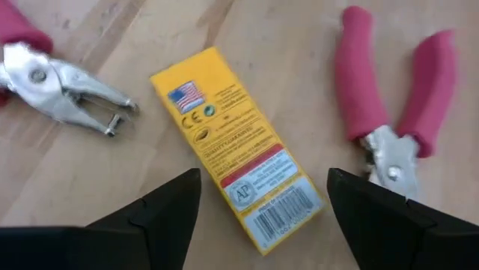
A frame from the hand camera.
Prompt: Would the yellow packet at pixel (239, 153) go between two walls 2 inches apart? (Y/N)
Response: Y

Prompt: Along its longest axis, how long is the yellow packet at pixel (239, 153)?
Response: 3.8 inches

